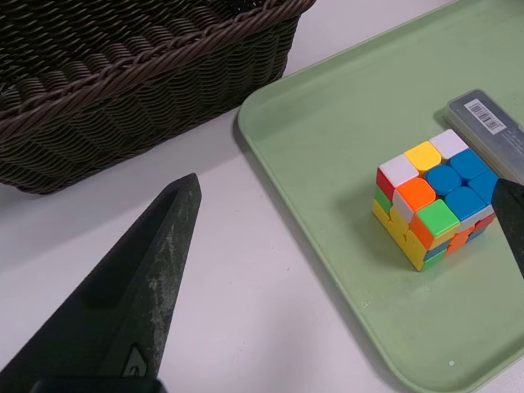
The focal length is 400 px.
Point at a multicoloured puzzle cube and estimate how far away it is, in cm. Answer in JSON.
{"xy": [435, 181], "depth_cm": 22.6}
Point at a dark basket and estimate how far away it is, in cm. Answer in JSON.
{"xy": [96, 90], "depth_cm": 22.6}
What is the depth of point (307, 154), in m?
0.309
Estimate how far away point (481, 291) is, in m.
0.249
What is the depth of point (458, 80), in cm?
33.7
